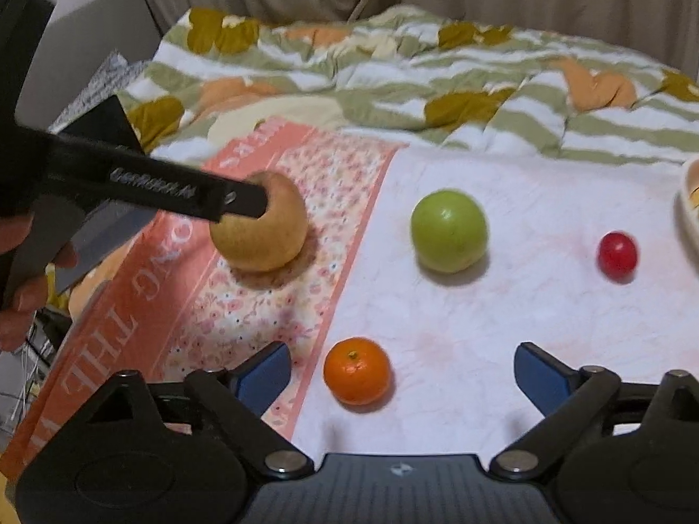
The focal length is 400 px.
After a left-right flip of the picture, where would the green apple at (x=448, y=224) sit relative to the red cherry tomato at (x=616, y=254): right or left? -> right
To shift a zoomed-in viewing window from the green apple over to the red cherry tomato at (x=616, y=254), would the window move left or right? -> right
